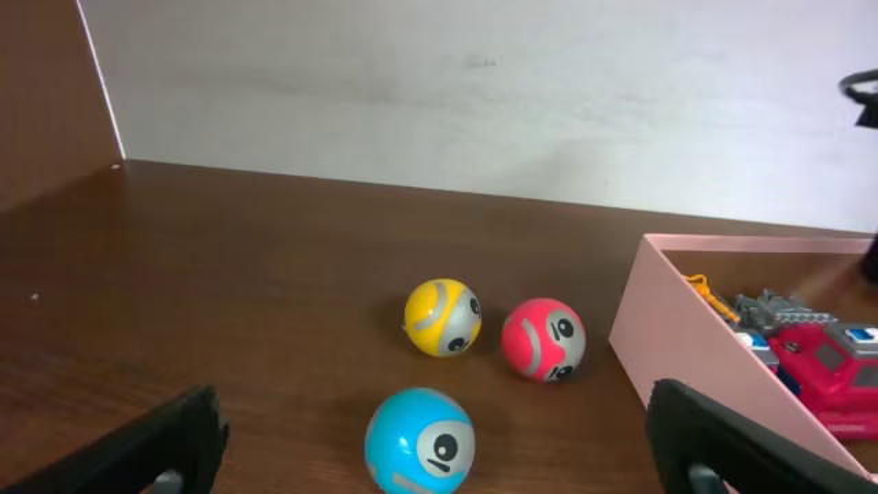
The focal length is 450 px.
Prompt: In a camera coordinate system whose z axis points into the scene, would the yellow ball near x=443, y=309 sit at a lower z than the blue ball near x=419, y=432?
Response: no

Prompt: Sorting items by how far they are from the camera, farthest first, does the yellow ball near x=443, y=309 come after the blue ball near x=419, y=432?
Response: no

